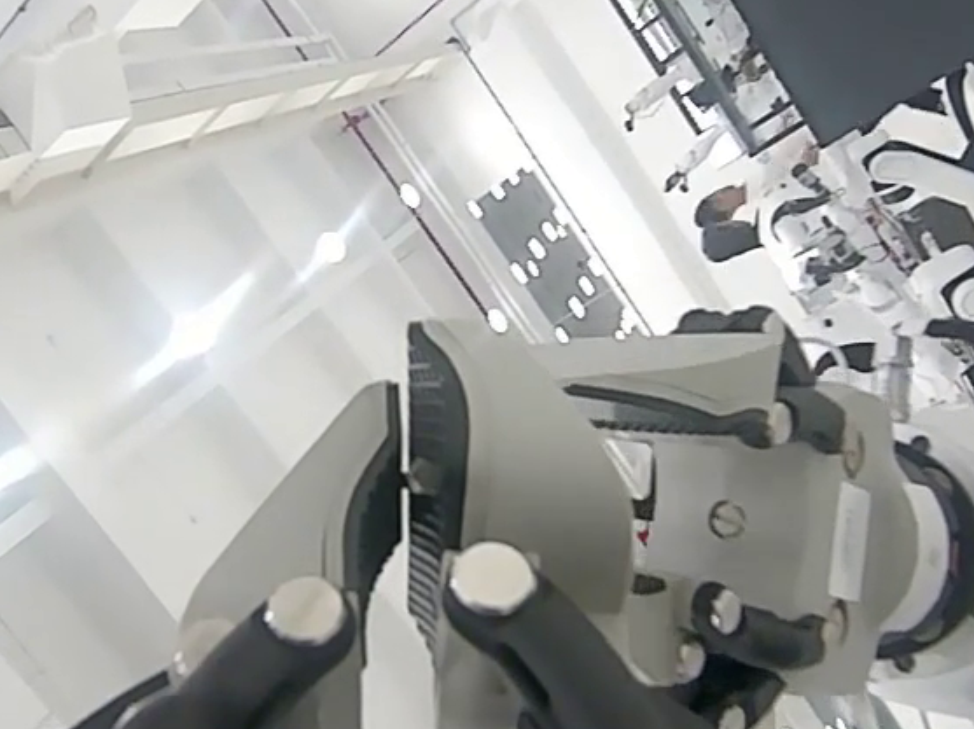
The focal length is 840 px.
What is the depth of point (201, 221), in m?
5.679
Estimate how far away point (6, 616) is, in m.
3.943
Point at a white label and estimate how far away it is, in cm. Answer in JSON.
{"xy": [847, 567], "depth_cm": 19.8}
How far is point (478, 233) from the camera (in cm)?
722.6
